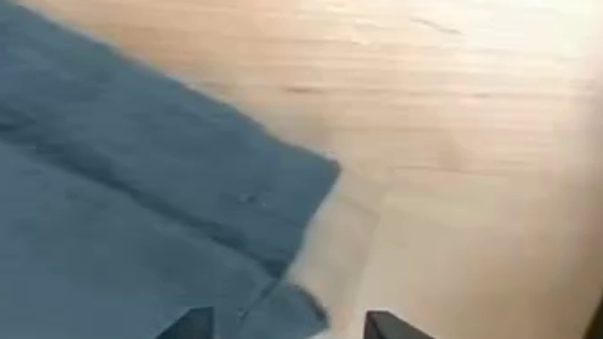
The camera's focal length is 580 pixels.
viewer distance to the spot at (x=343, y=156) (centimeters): 12
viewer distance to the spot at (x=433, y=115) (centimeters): 12
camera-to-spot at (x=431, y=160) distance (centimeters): 13
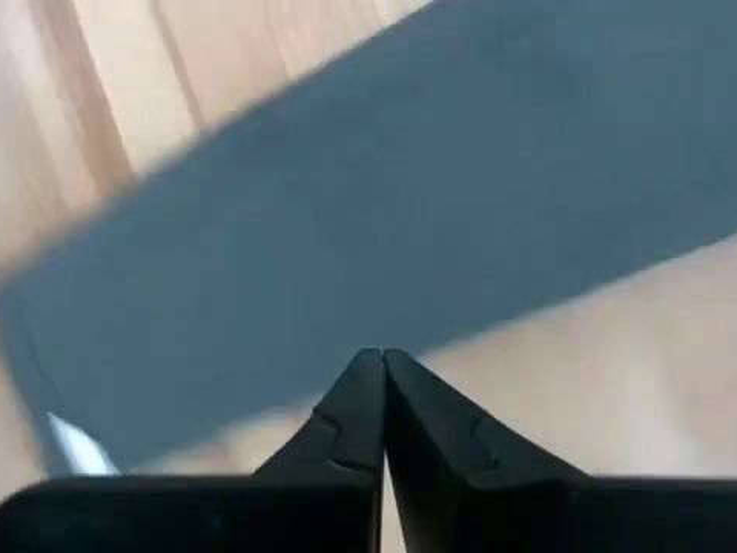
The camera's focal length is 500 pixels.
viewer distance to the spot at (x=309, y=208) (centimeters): 22
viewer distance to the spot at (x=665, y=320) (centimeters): 19
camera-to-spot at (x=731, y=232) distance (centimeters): 19
